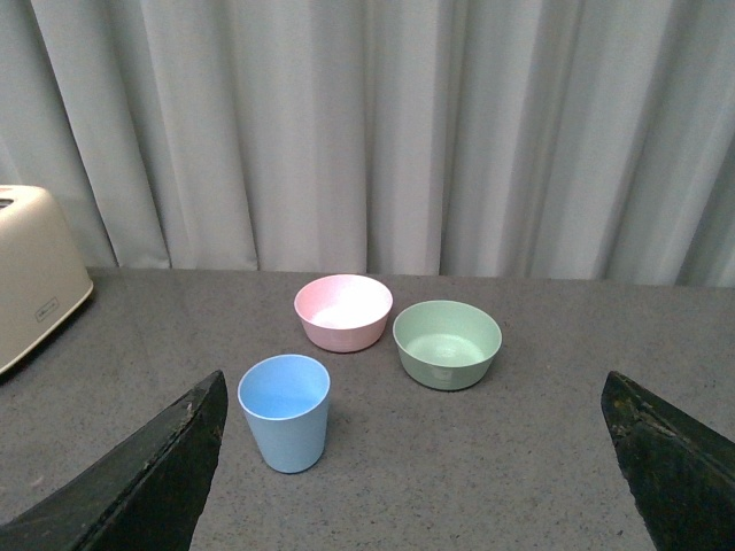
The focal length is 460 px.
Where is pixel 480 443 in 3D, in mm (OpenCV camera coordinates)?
(107, 156, 436)

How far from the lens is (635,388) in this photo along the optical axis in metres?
0.091

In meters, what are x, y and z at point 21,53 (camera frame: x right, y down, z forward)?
(-0.431, -0.283, 0.564)

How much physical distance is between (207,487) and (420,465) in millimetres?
358

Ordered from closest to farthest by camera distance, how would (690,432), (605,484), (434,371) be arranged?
(690,432) → (605,484) → (434,371)

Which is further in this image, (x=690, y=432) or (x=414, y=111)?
(x=414, y=111)

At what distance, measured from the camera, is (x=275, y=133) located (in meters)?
0.622

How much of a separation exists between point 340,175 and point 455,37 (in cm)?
22.5

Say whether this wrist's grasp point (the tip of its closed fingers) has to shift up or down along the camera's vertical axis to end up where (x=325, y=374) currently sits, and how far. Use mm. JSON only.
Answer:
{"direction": "down", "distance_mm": 59}

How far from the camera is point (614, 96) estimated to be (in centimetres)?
57.9

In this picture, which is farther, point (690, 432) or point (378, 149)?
point (378, 149)

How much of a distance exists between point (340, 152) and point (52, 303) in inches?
16.49

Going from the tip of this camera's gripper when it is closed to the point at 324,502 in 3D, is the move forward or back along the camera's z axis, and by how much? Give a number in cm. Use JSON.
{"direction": "forward", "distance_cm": 28.4}

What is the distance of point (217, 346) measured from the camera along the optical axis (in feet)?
1.860

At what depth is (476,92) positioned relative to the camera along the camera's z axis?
60.5 centimetres

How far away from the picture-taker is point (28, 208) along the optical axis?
537mm

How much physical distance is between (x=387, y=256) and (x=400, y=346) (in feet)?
0.848

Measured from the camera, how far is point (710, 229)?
680 millimetres

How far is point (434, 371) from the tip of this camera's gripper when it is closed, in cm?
38.5

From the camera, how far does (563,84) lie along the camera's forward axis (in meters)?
0.602

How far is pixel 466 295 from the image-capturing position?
672 millimetres

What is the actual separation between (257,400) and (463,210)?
0.433 meters

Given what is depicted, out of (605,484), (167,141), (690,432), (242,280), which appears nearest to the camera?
(690,432)

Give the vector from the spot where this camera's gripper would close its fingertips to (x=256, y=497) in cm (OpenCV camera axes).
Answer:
(-10.3, 16.3, 28.8)

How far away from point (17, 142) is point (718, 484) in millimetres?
794

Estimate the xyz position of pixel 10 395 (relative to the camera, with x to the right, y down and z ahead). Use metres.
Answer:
(-0.392, 0.126, 0.497)

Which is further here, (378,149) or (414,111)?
(378,149)
